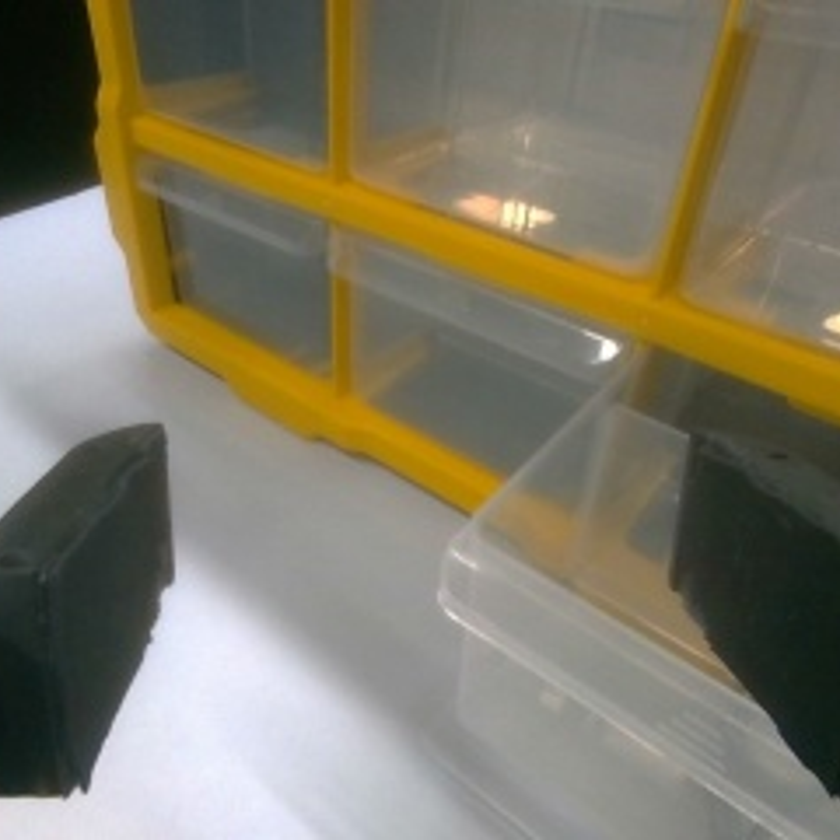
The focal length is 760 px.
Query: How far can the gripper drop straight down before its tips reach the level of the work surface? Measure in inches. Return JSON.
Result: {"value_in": 5.9}
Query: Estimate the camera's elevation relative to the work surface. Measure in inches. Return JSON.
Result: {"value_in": 8.9}
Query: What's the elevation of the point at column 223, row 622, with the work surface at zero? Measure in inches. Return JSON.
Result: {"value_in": 0.0}
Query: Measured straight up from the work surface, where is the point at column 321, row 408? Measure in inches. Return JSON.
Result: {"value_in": 0.9}
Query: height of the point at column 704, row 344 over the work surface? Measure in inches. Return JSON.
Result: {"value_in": 4.4}
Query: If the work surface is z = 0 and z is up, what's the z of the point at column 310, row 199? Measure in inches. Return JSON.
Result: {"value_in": 4.4}
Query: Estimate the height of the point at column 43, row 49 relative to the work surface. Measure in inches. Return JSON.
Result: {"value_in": 3.7}
